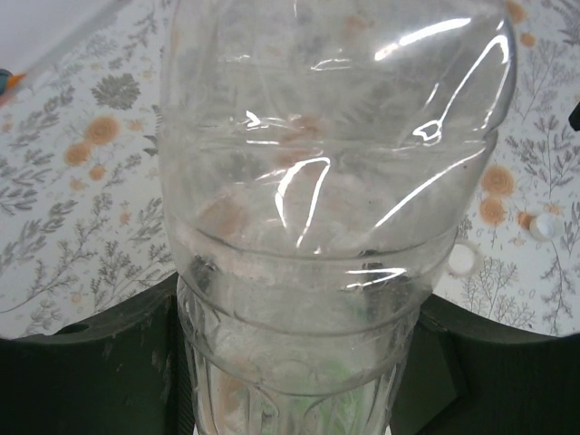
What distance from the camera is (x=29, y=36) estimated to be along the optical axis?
465 mm

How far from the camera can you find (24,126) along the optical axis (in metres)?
0.440

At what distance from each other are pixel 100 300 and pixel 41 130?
0.235 m

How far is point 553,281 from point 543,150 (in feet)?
0.539

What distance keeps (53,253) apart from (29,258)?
0.086 ft

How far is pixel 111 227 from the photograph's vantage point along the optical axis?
396mm

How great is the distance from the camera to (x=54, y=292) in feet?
1.221

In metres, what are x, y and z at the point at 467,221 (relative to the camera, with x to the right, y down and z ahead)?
(0.207, 0.004, 0.404)

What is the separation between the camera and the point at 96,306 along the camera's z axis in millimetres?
367

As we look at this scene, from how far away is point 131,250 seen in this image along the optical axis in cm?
38.8

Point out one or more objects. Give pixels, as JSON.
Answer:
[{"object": "bottle", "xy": [326, 181]}]

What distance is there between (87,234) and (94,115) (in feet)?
0.519

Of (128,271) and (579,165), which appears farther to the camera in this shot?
(579,165)

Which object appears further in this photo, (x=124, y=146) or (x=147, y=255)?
(x=124, y=146)

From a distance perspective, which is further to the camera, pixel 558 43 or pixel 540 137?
pixel 558 43

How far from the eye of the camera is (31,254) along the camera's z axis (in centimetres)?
38.5

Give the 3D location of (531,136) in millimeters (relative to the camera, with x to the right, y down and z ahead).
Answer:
(309, -103, 443)

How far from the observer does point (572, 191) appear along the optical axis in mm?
418
